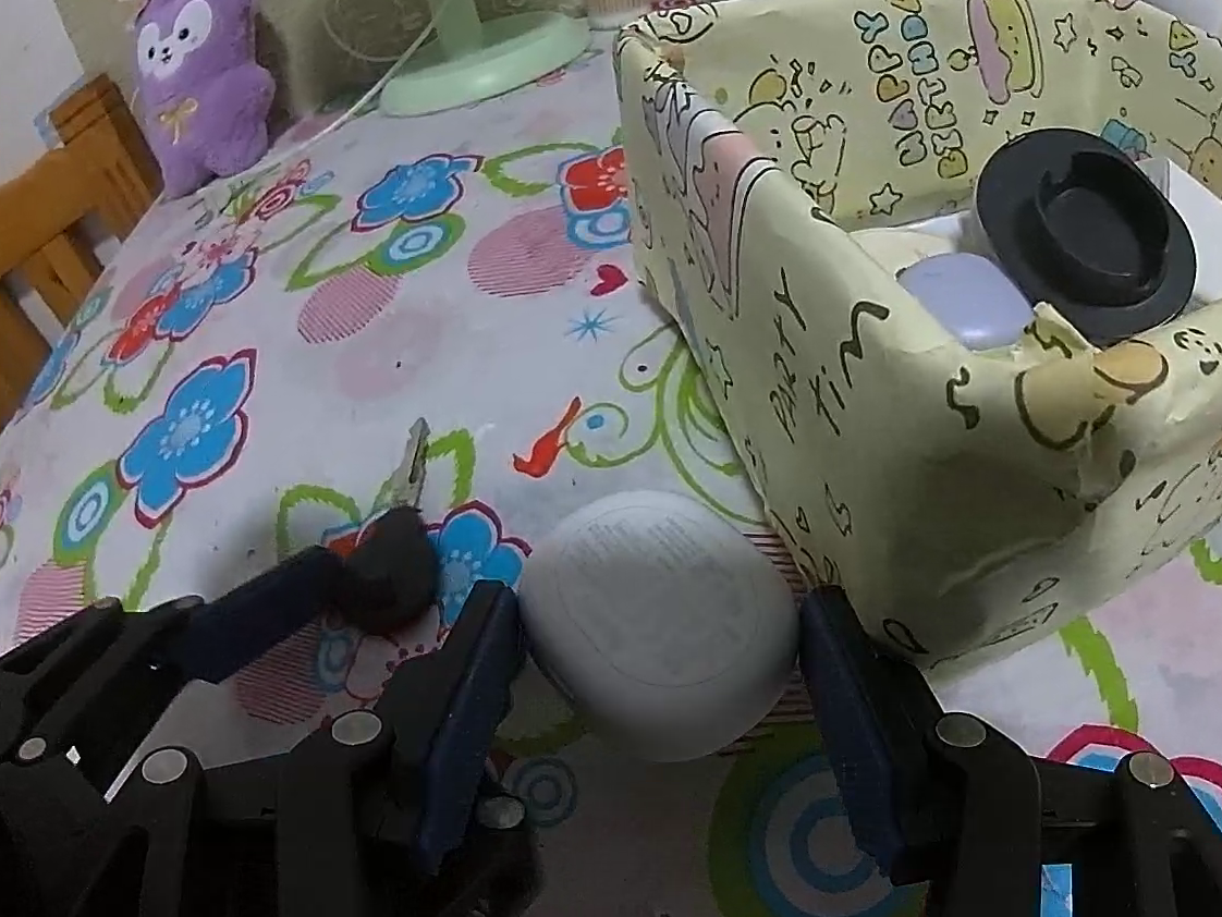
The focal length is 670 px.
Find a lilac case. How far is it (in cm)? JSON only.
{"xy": [964, 298], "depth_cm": 16.7}
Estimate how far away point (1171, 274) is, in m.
0.132
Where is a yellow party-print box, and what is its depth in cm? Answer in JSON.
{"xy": [881, 393], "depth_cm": 7.1}
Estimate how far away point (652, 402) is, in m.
0.200
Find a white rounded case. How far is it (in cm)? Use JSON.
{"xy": [663, 644], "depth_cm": 10.8}
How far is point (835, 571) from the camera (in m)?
0.112
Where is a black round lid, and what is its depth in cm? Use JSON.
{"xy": [1082, 222], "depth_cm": 14.9}
